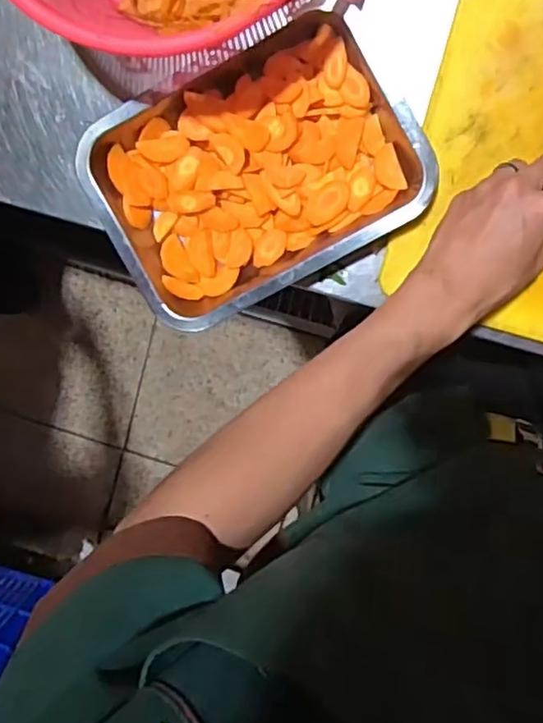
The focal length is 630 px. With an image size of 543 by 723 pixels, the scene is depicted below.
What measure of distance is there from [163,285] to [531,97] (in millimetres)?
331

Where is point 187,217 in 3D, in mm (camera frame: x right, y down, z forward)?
(-70, -125, 520)

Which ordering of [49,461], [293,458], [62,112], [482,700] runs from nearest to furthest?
1. [482,700]
2. [293,458]
3. [62,112]
4. [49,461]

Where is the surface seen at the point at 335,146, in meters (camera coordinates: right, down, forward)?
(0.051, -0.173, 0.476)

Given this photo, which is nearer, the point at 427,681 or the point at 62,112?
the point at 427,681

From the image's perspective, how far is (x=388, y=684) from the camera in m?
0.25

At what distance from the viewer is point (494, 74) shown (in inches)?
17.58

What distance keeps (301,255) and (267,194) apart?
58 millimetres

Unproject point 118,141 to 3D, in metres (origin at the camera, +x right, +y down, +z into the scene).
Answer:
(-0.127, -0.185, 0.504)

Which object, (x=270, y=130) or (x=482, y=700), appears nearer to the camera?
(x=482, y=700)

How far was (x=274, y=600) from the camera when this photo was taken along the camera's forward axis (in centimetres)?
27.1

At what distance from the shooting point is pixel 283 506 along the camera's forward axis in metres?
0.39

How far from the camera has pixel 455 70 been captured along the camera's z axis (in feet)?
1.48

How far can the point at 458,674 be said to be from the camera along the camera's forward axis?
9.77 inches

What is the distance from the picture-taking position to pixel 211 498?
1.215 feet

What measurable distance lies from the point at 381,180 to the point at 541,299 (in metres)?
0.16

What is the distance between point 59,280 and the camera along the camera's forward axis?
1.52 metres

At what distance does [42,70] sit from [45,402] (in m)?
1.24

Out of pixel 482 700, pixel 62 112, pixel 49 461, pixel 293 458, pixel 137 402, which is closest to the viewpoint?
pixel 482 700

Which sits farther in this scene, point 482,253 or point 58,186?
point 58,186

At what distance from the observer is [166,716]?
0.24 m

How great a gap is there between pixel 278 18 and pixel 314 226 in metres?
0.16

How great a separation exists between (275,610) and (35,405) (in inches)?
59.11
